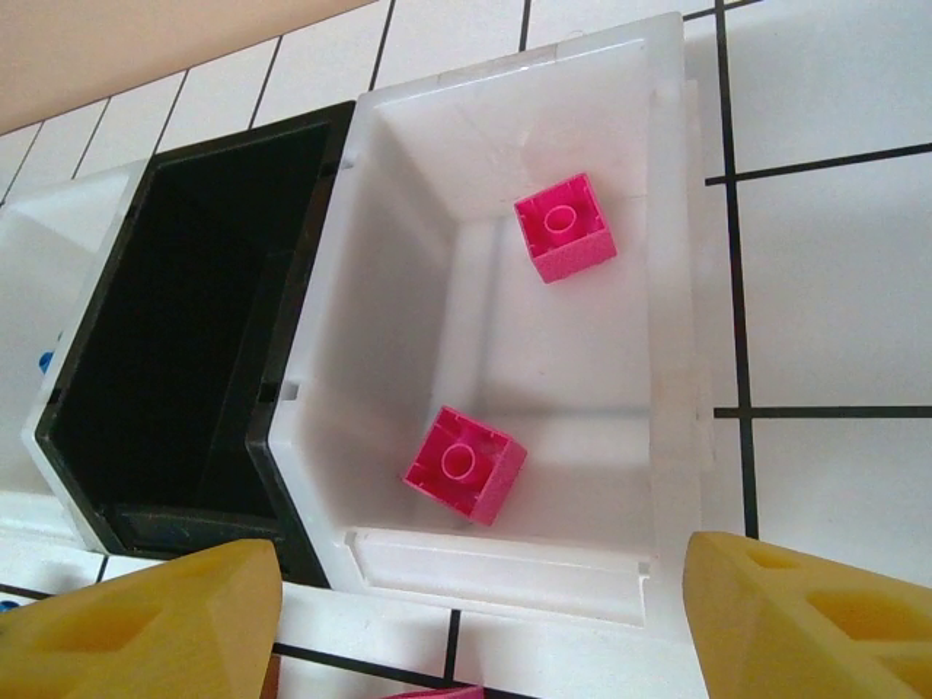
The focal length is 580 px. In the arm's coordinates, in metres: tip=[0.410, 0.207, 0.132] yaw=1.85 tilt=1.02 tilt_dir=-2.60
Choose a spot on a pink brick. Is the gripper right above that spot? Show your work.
Pink brick: at (468, 465)
Going straight down, the gripper lands at: (594, 607)
Gap right in the picture: about -0.044 m
Gap up in the picture: about 0.052 m
Picture right, in the arm's axes = (cos(yaw), sin(yaw)) = (cos(1.85), sin(1.85)) = (-0.276, 0.961)
Picture up, in the arm's axes = (-sin(yaw), cos(yaw)) = (-0.961, -0.276)
Move = gap right * picture right + gap up * picture up = -0.044 * (-0.276, 0.961) + 0.052 * (-0.961, -0.276) = (-0.038, -0.057) m
Target = tip + move = (0.410, 0.207) + (-0.038, -0.057) = (0.372, 0.150) m
Length of the move = sqrt((-0.038)^2 + (-0.057)^2) = 0.069 m
Lined up (within 0.02 m)? 0.069 >= 0.02, so no
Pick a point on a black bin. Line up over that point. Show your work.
Black bin: at (153, 430)
Going straight down, the gripper lands at: (594, 607)
Gap right in the picture: about -0.190 m
Gap up in the picture: about 0.082 m
Picture right, in the arm's axes = (cos(yaw), sin(yaw)) = (cos(1.85), sin(1.85)) = (-0.276, 0.961)
Picture up, in the arm's axes = (-sin(yaw), cos(yaw)) = (-0.961, -0.276)
Move = gap right * picture right + gap up * picture up = -0.190 * (-0.276, 0.961) + 0.082 * (-0.961, -0.276) = (-0.026, -0.205) m
Target = tip + move = (0.410, 0.207) + (-0.026, -0.205) = (0.384, 0.002) m
Length of the move = sqrt((-0.026)^2 + (-0.205)^2) = 0.207 m
Already lined up (within 0.02 m)? 0.207 >= 0.02, so no
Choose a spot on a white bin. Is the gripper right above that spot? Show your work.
White bin: at (428, 313)
Going straight down, the gripper lands at: (594, 607)
Gap right in the picture: about -0.060 m
Gap up in the picture: about 0.121 m
Picture right, in the arm's axes = (cos(yaw), sin(yaw)) = (cos(1.85), sin(1.85)) = (-0.276, 0.961)
Picture up, in the arm's axes = (-sin(yaw), cos(yaw)) = (-0.961, -0.276)
Move = gap right * picture right + gap up * picture up = -0.060 * (-0.276, 0.961) + 0.121 * (-0.961, -0.276) = (-0.100, -0.091) m
Target = tip + move = (0.410, 0.207) + (-0.100, -0.091) = (0.310, 0.116) m
Length of the move = sqrt((-0.100)^2 + (-0.091)^2) = 0.135 m
Lined up (within 0.02 m)? 0.135 >= 0.02, so no
